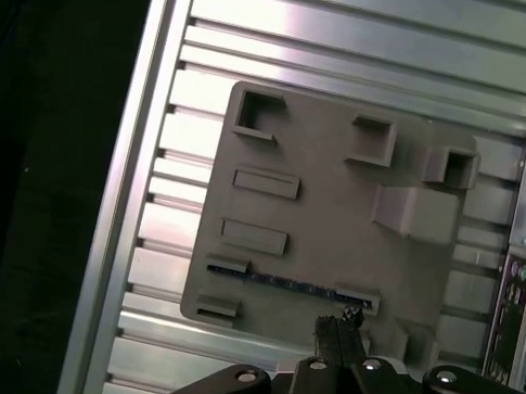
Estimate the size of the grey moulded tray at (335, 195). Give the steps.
Real size ~ 21.5 cm
Edge pixels: (207, 194), (451, 251)
Size in pixels = sqrt((451 - 207)**2 + (251 - 194)**2) = 251 px
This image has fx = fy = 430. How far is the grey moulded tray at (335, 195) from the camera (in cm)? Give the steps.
Depth = focal length * real size / size in pixels = 430 * 21.5 / 251 = 36.8 cm
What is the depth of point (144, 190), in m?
0.373
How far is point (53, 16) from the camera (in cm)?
118.7
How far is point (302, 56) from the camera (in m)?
0.379
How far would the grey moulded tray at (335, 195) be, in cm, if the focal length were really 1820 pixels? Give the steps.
Depth = focal length * real size / size in pixels = 1820 * 21.5 / 251 = 155.9 cm
